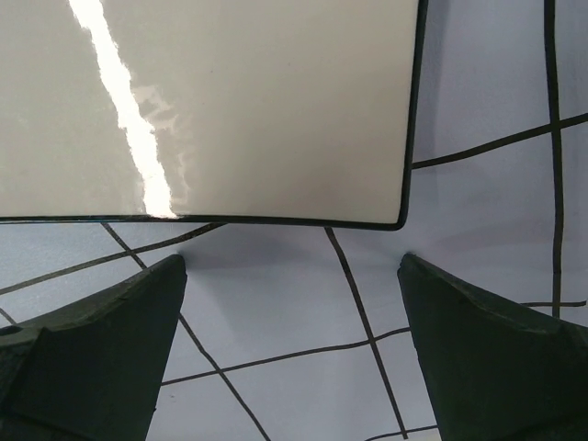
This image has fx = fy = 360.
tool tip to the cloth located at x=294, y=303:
2.8 cm
